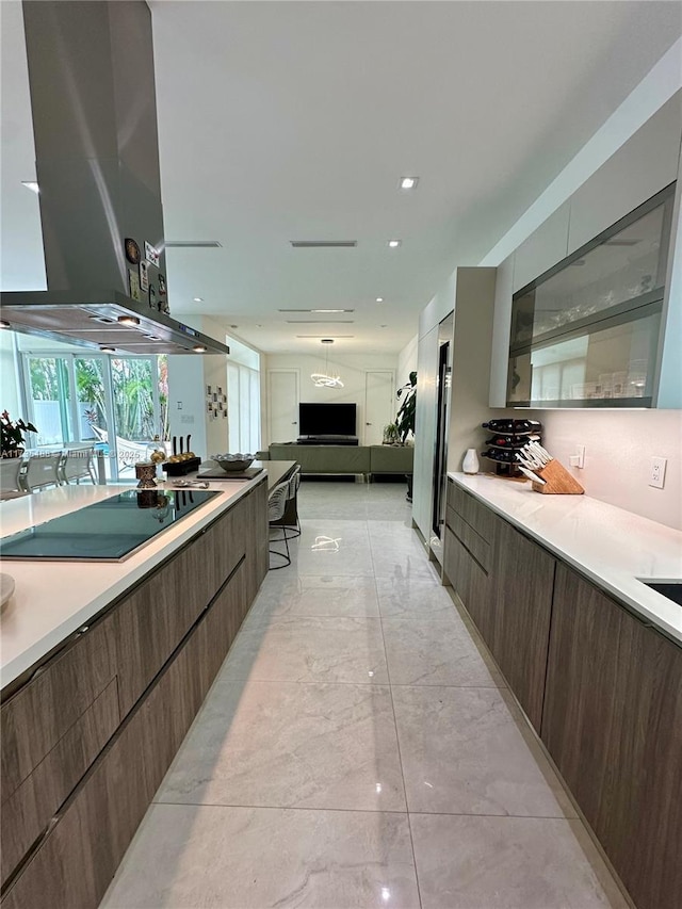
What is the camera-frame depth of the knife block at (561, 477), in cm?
242.4
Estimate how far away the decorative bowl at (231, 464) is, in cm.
291.9
